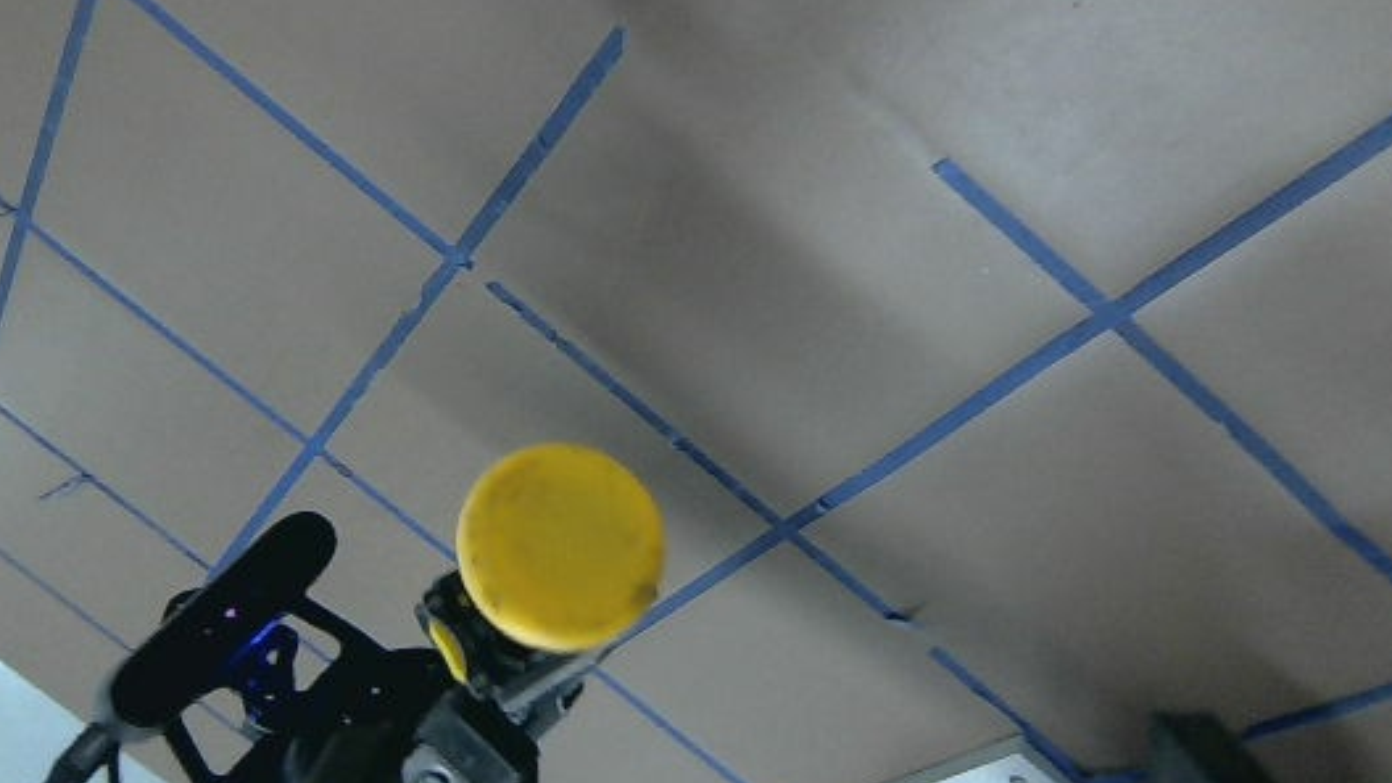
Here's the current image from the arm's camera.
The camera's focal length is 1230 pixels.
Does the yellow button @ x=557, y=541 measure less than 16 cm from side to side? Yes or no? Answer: yes
